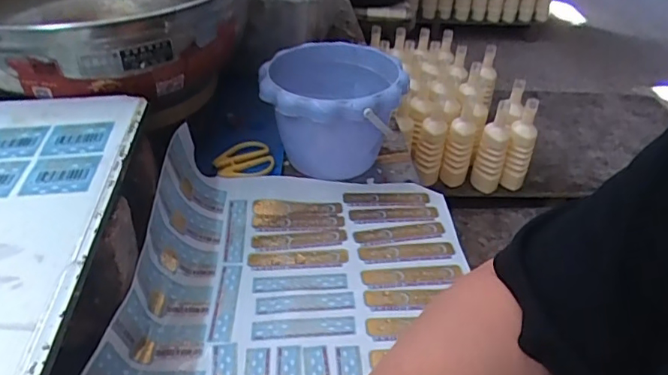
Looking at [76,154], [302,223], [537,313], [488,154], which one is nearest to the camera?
[537,313]

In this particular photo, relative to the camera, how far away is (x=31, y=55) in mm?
422

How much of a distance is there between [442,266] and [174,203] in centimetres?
25.5

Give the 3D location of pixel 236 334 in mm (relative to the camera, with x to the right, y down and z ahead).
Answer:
(-79, 118, 420)

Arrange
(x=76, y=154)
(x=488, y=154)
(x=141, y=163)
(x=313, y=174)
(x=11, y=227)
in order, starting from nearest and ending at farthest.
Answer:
(x=11, y=227), (x=76, y=154), (x=141, y=163), (x=313, y=174), (x=488, y=154)

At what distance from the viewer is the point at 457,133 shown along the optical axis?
59.12 inches

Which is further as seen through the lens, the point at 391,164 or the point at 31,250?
the point at 391,164

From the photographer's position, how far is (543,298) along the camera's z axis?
294 mm

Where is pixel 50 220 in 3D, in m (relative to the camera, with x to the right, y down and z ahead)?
(-0.180, 0.021, 0.331)

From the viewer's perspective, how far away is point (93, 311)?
1.240ft

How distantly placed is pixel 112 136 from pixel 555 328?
333 mm

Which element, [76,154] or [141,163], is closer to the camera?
[76,154]

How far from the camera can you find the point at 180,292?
0.450 metres

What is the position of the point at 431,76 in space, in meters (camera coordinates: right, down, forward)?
(0.338, -0.385, 1.800)

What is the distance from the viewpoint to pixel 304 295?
1.481 ft

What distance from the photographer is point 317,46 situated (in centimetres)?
59.5

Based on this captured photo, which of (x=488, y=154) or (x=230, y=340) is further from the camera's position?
(x=488, y=154)

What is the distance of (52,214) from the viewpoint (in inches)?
13.17

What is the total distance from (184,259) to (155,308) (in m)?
0.055

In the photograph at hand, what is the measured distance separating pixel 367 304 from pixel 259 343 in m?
0.096

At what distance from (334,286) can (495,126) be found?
3.729ft

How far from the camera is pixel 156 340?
0.413 meters

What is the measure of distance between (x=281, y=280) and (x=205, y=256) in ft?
0.257
